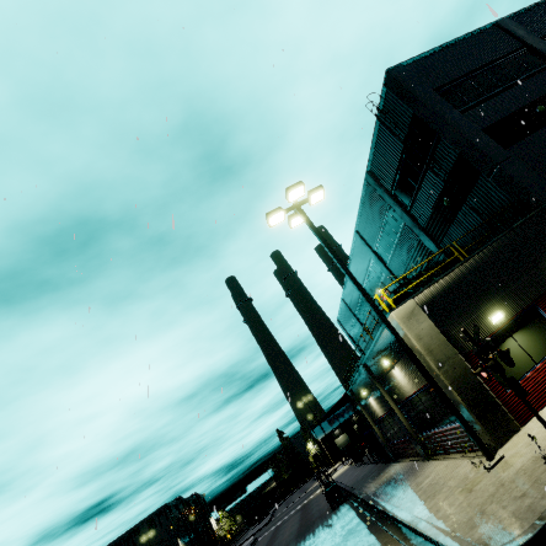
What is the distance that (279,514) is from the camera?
7220 cm

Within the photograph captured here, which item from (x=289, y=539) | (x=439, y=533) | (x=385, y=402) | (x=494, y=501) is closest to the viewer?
(x=494, y=501)

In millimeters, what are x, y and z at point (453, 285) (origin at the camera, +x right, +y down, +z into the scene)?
(6541, 428, 13624)

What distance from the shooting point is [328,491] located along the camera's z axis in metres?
28.0

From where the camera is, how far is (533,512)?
269 inches

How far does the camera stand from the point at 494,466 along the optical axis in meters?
10.3

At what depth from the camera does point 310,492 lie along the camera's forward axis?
65992 millimetres

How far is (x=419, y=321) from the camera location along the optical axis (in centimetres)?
1301

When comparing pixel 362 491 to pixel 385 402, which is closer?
pixel 385 402

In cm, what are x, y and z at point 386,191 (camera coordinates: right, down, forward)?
(762, -545, 2478)

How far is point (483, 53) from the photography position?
18.7 meters

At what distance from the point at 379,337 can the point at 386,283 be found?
18.1 m

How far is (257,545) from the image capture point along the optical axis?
47.5 m

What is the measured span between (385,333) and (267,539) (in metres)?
39.3

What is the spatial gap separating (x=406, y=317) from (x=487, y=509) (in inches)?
230

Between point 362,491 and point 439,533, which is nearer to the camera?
point 439,533

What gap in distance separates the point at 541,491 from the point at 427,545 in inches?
148

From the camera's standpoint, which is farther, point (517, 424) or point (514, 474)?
point (517, 424)

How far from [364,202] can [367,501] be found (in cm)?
1870

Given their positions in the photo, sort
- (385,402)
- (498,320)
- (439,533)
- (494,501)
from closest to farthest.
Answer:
(494,501) → (439,533) → (498,320) → (385,402)

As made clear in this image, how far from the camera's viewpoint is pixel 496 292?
1339 cm

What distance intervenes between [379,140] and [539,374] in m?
15.6

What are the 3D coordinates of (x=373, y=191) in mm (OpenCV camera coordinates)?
(7246, -5873, 26774)
